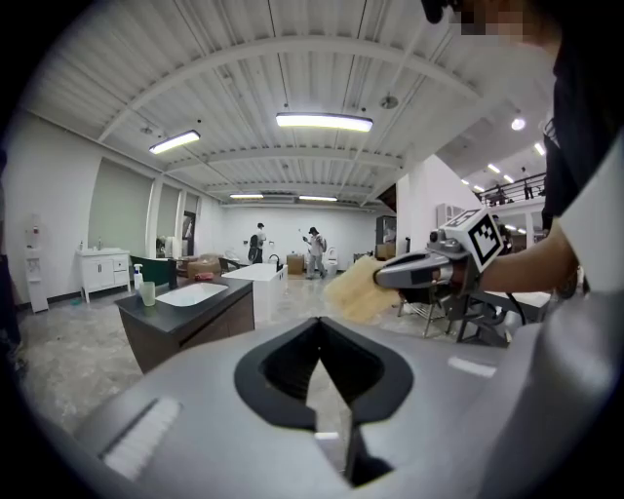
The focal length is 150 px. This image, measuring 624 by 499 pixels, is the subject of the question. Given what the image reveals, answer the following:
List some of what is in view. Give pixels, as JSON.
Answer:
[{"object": "cup", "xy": [149, 292]}]

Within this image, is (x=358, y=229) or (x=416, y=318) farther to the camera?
(x=358, y=229)

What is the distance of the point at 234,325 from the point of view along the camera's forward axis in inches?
31.48

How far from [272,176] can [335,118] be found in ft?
9.39

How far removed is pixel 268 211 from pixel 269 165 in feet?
6.87

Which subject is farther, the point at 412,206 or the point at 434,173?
the point at 434,173

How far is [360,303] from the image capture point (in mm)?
204

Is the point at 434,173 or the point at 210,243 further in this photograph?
the point at 210,243

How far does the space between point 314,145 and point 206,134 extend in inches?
77.74

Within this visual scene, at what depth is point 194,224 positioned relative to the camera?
169.49 inches

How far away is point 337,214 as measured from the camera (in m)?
5.15

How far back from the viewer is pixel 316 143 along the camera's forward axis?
237.3cm

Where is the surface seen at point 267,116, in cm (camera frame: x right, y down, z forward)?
(-69.9, -189.9, 166.9)

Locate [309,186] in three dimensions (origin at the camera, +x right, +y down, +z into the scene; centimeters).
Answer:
(-18.4, -179.9, 421.1)

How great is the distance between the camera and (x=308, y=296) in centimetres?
296.4

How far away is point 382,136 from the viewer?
1.95m

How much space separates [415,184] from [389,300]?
2.78 m

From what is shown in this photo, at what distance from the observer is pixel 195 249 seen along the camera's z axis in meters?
4.29
